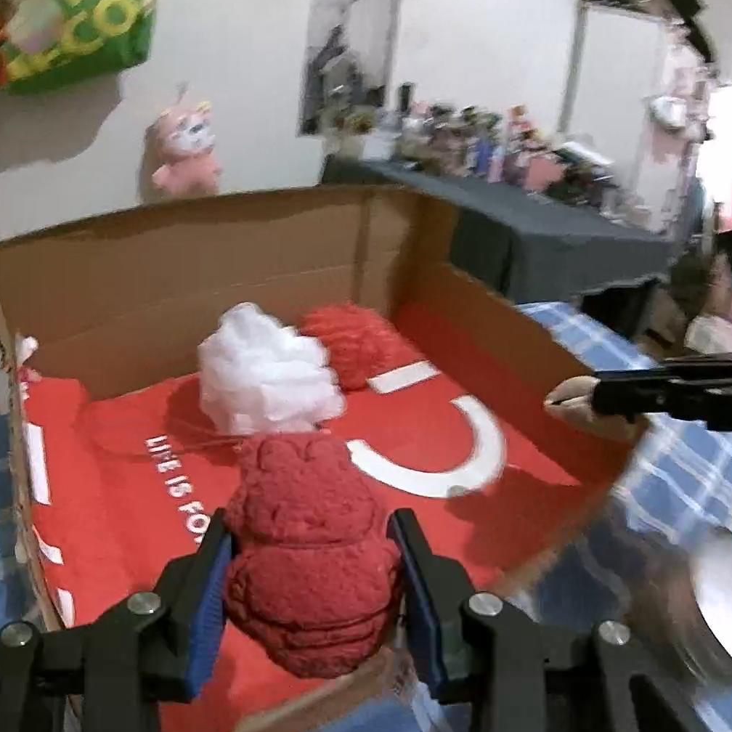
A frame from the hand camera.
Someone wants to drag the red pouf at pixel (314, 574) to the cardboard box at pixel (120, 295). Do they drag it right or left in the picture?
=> Left.
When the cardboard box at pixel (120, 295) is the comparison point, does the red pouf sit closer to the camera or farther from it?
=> Closer.
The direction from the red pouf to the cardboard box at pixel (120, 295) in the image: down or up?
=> Up.
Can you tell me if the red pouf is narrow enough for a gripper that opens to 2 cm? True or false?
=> False.
